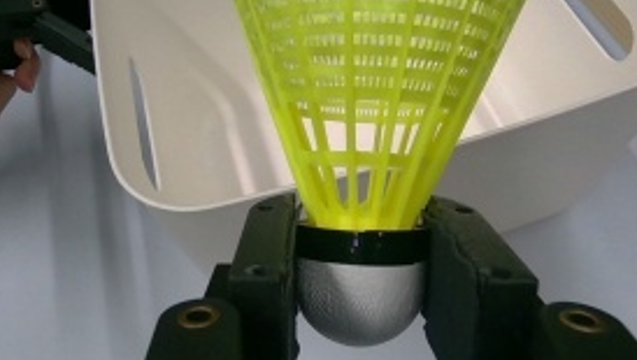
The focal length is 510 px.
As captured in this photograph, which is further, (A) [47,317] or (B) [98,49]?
(A) [47,317]

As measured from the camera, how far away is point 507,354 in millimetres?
73

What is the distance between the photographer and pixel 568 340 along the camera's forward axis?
0.207 ft

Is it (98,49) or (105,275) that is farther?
(105,275)

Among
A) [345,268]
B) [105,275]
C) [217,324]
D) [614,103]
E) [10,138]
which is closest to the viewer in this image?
[217,324]

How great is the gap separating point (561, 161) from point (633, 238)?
12.7 cm

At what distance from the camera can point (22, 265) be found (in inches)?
13.04

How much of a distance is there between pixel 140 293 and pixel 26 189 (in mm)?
126

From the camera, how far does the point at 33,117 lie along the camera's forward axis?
15.48 inches

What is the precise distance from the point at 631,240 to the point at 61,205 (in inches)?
15.04

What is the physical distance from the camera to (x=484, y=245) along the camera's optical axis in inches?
3.19

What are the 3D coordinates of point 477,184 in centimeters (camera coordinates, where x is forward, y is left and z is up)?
(22.8, -7.1, -0.2)

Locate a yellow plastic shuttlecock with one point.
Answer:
[382, 68]

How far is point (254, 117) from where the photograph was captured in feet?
1.23

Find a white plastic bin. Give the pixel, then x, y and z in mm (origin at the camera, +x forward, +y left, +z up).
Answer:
[198, 94], at (361, 85, 61)

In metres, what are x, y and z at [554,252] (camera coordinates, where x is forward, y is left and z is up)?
(0.319, -0.148, -0.046)

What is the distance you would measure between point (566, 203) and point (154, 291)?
0.26 m

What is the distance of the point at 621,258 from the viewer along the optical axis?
1.032 feet

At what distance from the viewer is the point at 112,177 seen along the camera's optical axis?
1.192 feet
